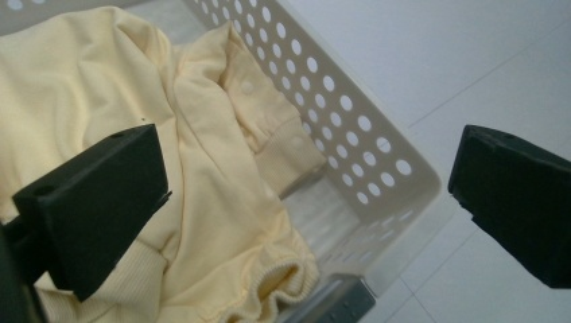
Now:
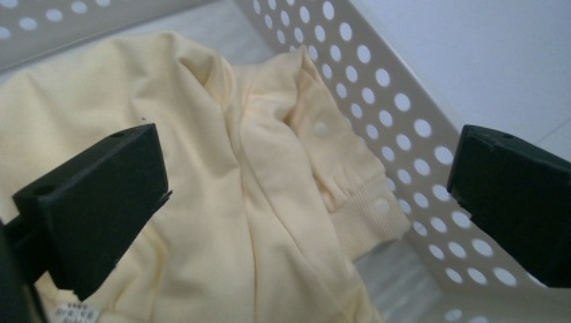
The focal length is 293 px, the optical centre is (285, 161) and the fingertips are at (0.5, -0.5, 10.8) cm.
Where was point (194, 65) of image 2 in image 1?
[132, 32]
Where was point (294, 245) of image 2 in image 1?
[216, 169]
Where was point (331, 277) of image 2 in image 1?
[251, 196]
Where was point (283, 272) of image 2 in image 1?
[207, 191]
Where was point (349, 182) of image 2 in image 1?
[269, 125]
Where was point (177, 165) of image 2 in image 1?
[116, 111]
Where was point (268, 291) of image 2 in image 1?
[193, 205]
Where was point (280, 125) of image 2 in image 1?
[209, 82]
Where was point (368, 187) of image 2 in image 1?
[284, 128]
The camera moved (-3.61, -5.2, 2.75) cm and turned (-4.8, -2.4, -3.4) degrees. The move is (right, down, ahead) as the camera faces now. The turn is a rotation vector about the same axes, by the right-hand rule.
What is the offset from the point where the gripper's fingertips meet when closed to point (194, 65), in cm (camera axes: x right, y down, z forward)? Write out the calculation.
In image 1: (132, 32)
Lens distortion: small
Corrected for the turn = (132, 32) rotated by (4.8, 2.4, 3.4) degrees = (150, -4)
Parallax in y = -4 - 65 = -69 px
Pixels from centre = -4 - 161 = -165 px
Depth = (focal length * move down - pixels from centre * move ahead) / parallax = (293 * (-5.2) - (-165) * 2.75) / (-69) = (-1523.6 - (-453.75)) / (-69) = -1069.85 / (-69) = 15.5 cm
Right of the camera = (x - centre x) * depth / focal length = (194 - 285) * 15.5 / 293 = -4.8 cm
Down from the camera = (y - centre y) * depth / focal length = (65 - 161) * 15.5 / 293 = -5.1 cm
From the fingertips = (right, down, depth) - fingertips = (-4.8, -5.1, 15.5) - (0.5, -0.5, 10.8) = (-5.3, -4.6, 4.7) cm
Would closing now pinch that exact spot? no
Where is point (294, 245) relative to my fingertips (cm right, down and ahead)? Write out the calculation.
In image 1: (216, 169)
Lens distortion: small
Corrected for the turn = (216, 169) rotated by (4.8, 2.4, 3.4) degrees = (229, 141)
Parallax in y = 141 - 245 = -104 px
Pixels from centre = 141 - 161 = -20 px
Depth = (focal length * move down - pixels from centre * move ahead) / parallax = (293 * (-5.2) - (-20) * 2.75) / (-104) = (-1523.6 - (-55)) / (-104) = -1468.6 / (-104) = 14.1 cm
Right of the camera = (x - centre x) * depth / focal length = (294 - 285) * 14.1 / 293 = 0.4 cm
Down from the camera = (y - centre y) * depth / focal length = (245 - 161) * 14.1 / 293 = 4.0 cm
From the fingertips = (right, down, depth) - fingertips = (0.4, 4.0, 14.1) - (0.5, -0.5, 10.8) = (-0.1, 4.5, 3.3) cm
Would closing now pinch that exact spot? no
